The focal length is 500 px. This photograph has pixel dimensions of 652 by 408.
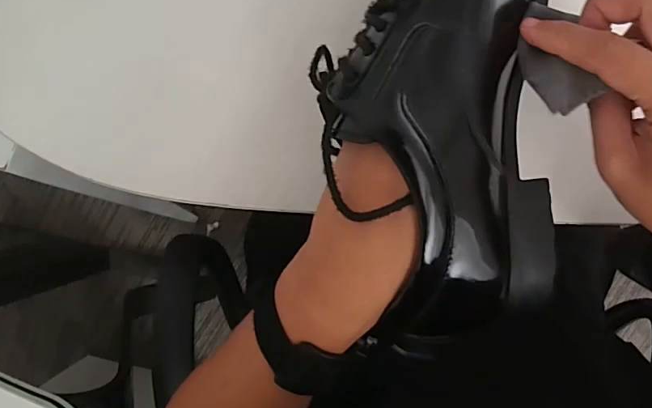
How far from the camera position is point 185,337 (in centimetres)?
45.6

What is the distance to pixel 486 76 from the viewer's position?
21.5 cm

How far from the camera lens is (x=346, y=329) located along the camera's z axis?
23.7cm

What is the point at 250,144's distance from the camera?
32.0 centimetres

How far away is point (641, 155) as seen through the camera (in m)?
0.185

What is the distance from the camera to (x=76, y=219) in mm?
1142

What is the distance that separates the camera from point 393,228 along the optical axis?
218 millimetres

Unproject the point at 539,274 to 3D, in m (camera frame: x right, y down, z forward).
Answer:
(0.112, 0.039, 0.245)

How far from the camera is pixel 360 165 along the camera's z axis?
23.5cm

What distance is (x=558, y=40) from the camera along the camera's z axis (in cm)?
19.2
